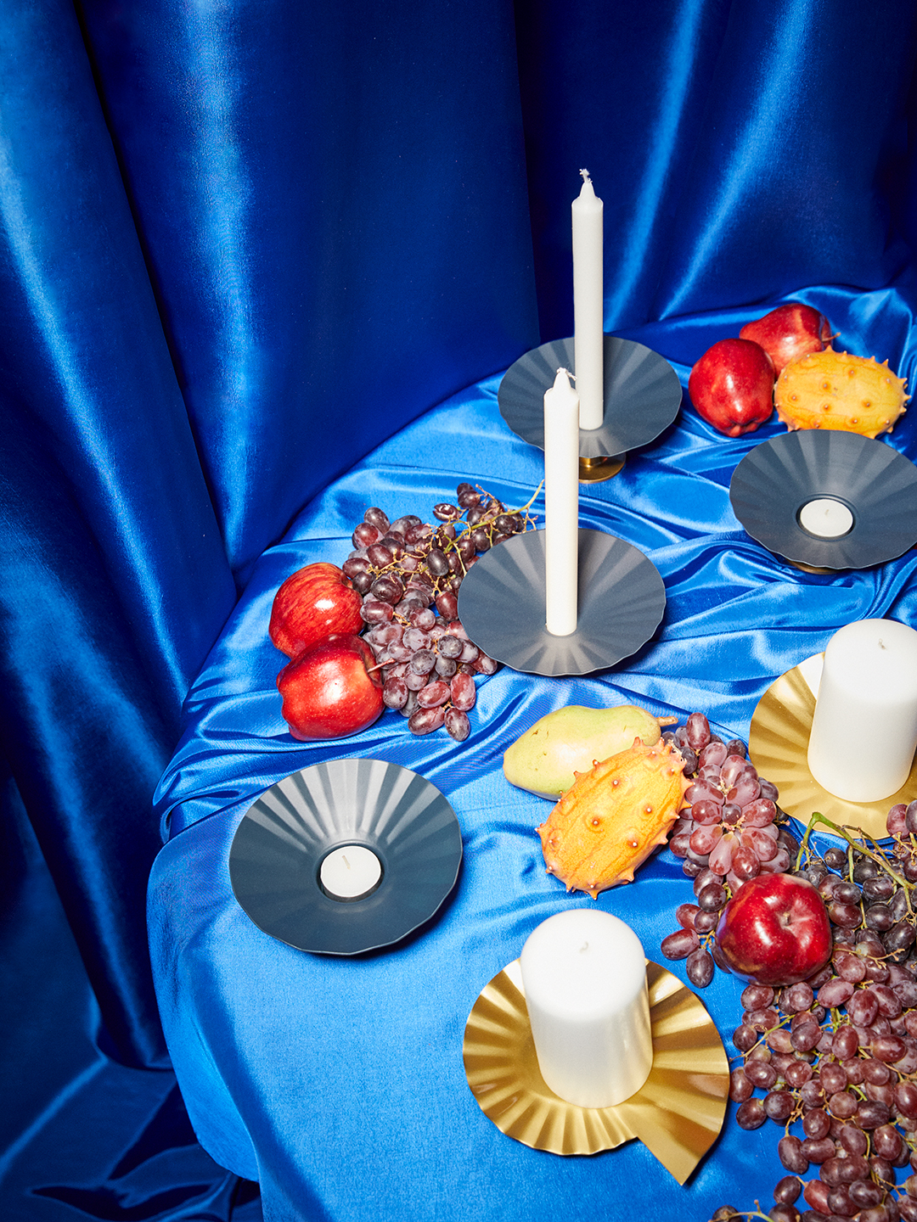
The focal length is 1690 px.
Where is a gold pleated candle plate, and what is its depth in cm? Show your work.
Location: (644, 1116)
Edges: (464, 1060), (727, 1096)
Size in the image = sqrt((727 - 464)^2 + (1096 - 1060)^2) = 265 px
Actual size ≈ 15.8 cm
Depth = focal length * actual size / size in the image = 1690 * 15.8 / 265 = 100.8 cm
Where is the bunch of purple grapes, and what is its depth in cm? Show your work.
Location: (720, 840)
Edges: (703, 986), (733, 739)
Size in the image = sqrt((733 - 703)^2 + (986 - 739)^2) = 249 px
Actual size ≈ 16.1 cm
Depth = focal length * actual size / size in the image = 1690 * 16.1 / 249 = 109.3 cm
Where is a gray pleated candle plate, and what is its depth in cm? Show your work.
Location: (331, 825)
Edges: (231, 881), (458, 830)
Size in the image = sqrt((458 - 231)^2 + (881 - 830)^2) = 233 px
Actual size ≈ 15.6 cm
Depth = focal length * actual size / size in the image = 1690 * 15.6 / 233 = 113.2 cm
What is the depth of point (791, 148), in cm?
151.8
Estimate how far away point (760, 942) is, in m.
1.010
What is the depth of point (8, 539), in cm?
125.7
